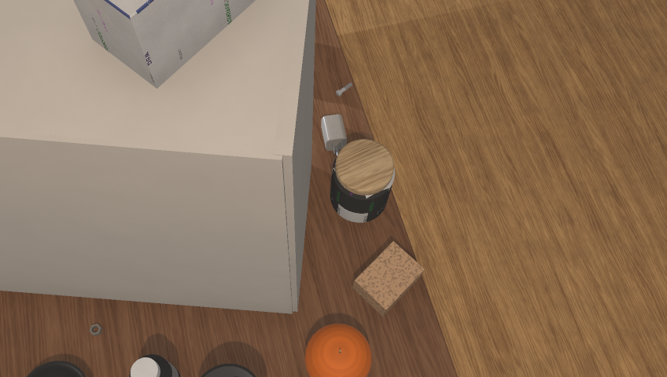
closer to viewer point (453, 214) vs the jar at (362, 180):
the jar at (362, 180)
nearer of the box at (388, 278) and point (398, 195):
the box at (388, 278)
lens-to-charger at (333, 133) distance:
91cm
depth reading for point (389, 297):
81cm
